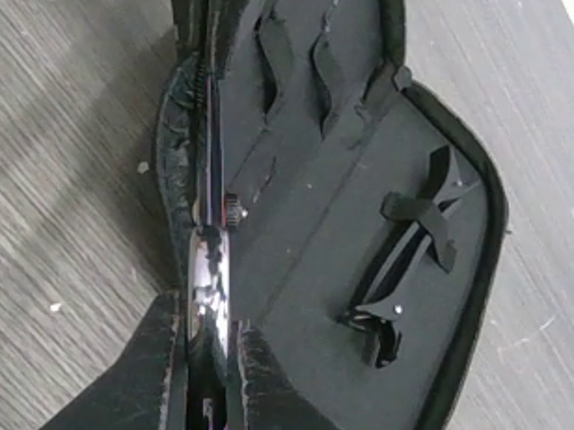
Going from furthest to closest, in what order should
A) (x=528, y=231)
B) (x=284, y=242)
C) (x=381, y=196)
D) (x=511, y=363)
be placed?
(x=528, y=231) → (x=511, y=363) → (x=381, y=196) → (x=284, y=242)

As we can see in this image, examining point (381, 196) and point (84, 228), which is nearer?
point (84, 228)

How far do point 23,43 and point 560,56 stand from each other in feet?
1.74

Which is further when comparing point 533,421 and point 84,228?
point 533,421

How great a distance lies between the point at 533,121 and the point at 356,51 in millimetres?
272

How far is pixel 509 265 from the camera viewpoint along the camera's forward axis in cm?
49.5

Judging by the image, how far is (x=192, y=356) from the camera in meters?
0.12

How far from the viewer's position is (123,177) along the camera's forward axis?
0.861 ft

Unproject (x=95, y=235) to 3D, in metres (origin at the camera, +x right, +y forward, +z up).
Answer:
(-0.060, 0.247, -0.007)

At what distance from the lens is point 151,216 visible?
0.27 meters

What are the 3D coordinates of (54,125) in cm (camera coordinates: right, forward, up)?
(-7.2, 24.5, 2.7)

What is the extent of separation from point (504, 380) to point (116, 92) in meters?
0.29

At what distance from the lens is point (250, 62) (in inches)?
11.65

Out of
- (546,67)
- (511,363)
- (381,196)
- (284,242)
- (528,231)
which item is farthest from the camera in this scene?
(546,67)

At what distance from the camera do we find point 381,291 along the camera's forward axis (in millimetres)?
321

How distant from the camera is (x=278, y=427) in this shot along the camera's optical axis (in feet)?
0.30

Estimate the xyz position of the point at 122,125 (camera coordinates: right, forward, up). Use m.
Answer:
(-0.055, 0.267, 0.030)

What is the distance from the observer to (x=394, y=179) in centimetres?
35.2

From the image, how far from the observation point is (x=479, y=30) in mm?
542

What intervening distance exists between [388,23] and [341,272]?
132mm

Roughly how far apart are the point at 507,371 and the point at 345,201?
0.19m

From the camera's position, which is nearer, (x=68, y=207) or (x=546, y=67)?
(x=68, y=207)

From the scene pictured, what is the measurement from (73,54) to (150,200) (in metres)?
0.05
